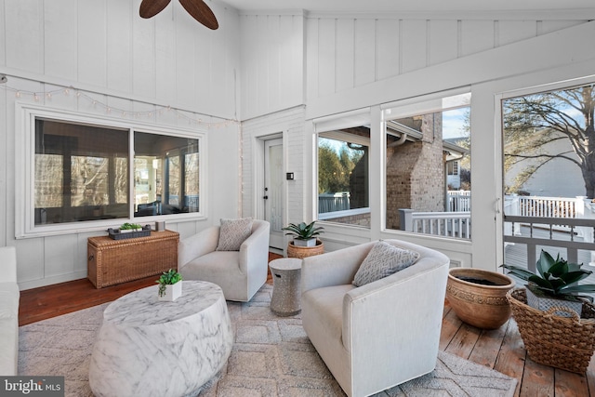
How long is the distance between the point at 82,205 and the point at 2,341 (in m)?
2.71

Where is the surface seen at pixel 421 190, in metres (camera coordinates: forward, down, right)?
(3.39, -0.10, 1.49)

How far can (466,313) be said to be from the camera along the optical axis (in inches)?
91.7

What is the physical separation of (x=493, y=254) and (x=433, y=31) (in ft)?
7.94

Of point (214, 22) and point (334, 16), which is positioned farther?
point (334, 16)

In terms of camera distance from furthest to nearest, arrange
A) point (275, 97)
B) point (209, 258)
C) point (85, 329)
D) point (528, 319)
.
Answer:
point (275, 97)
point (209, 258)
point (85, 329)
point (528, 319)

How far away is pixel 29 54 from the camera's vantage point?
10.7 ft

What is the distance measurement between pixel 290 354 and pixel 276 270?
753 mm

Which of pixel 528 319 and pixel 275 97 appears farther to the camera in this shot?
pixel 275 97

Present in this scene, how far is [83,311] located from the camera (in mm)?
2697

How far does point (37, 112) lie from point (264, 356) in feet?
12.4

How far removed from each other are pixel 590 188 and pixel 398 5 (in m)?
2.56

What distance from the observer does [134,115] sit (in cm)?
410

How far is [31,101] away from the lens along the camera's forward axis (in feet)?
10.8

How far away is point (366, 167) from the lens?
3.86 metres

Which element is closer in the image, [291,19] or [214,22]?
[214,22]

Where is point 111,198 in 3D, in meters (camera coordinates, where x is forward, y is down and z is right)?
(3.98, 0.00, -2.63)

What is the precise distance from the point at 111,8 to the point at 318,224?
13.6ft

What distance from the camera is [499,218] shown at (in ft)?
8.91

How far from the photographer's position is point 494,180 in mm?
2721

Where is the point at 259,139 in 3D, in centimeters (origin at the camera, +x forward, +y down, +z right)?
(521, -108, -70)

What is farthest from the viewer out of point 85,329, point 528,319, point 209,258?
point 209,258

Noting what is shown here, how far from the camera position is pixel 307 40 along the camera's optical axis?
426cm
